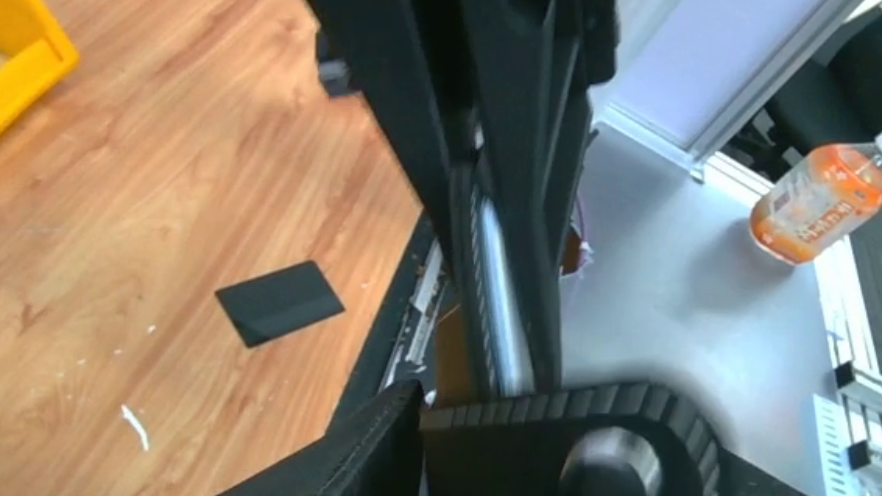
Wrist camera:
Prompt: Which half of the picture (left or right) would you mask so that the orange bottle at (826, 197) stays visible?
Response: Left

Prompt: Scanning the photo from its right edge to its left, does the centre come after or before the orange bottle at (826, 197)?
Response: After

